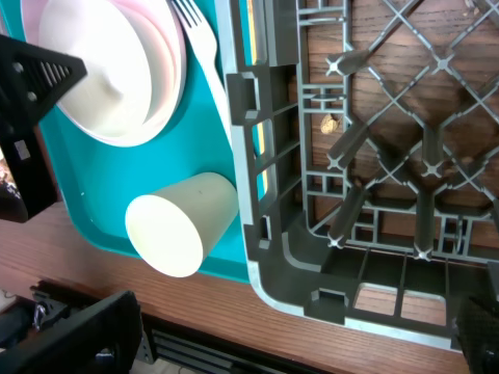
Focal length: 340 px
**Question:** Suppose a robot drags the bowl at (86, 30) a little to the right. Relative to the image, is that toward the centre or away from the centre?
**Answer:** toward the centre

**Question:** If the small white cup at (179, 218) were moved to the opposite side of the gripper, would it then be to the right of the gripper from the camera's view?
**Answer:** yes

